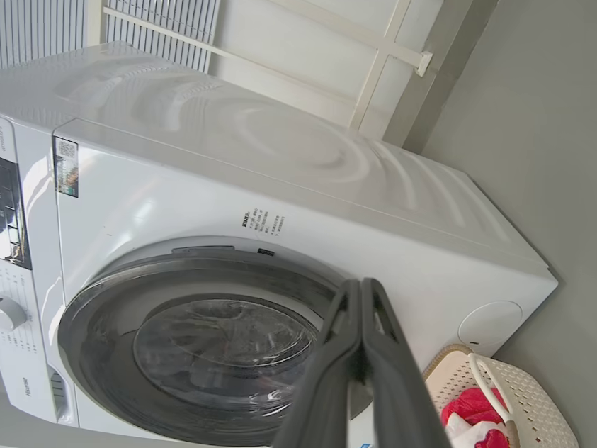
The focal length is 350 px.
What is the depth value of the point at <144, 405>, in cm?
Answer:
59.8 centimeters
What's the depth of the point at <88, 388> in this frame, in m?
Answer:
0.521 meters
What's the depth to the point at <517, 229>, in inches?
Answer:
25.5 inches
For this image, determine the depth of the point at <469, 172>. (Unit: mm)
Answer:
876 millimeters
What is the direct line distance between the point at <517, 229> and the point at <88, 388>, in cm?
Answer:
78.5 centimeters
